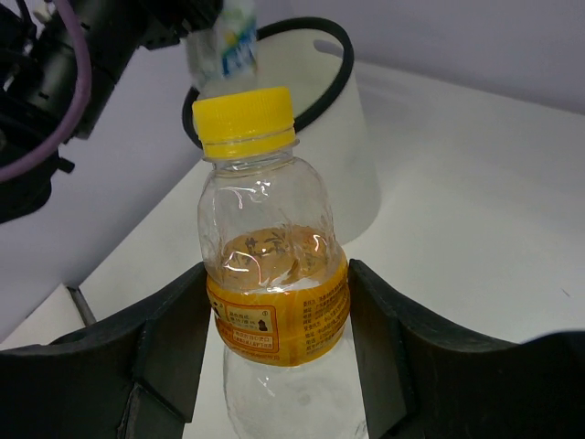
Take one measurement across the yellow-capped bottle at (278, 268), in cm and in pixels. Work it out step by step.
True size ≈ 4.8 cm
Opposite edges: (207, 279), (345, 258)
Apparent size = √((345 - 207)² + (279 - 258)²) = 140 px
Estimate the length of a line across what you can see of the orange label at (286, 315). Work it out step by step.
True size ≈ 4.6 cm
Opposite edges: (217, 326), (348, 307)
Apparent size = √((348 - 217)² + (326 - 307)²) = 132 px
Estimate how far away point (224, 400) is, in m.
0.47
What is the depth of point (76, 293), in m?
0.69
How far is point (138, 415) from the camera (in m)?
0.07
